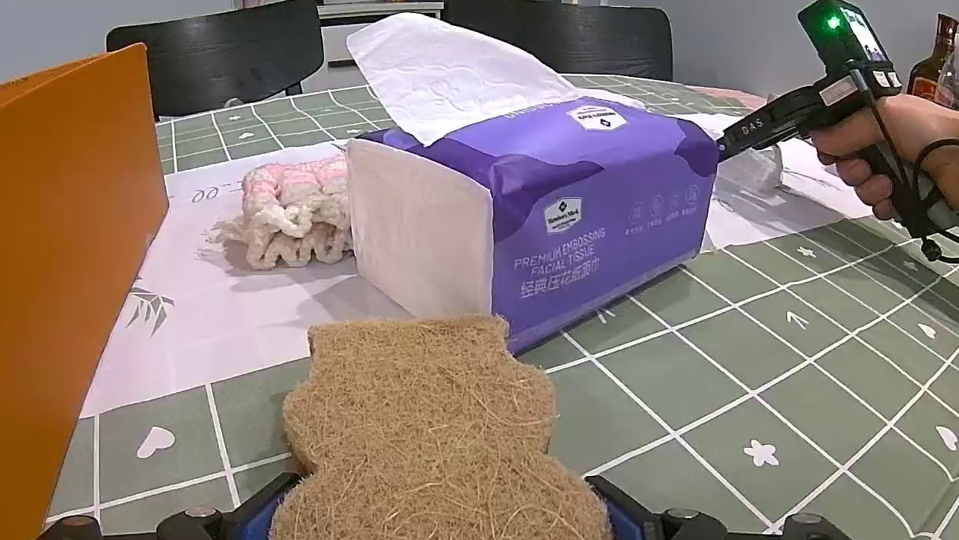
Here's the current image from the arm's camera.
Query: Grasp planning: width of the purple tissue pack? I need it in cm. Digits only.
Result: 8.5
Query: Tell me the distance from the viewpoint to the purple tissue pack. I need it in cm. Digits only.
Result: 18.0
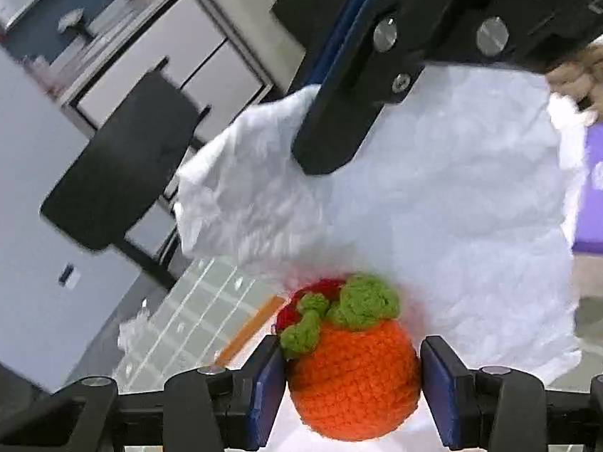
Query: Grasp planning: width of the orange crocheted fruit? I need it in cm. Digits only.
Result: 3.4
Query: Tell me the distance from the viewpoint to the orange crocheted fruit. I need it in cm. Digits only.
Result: 12.8
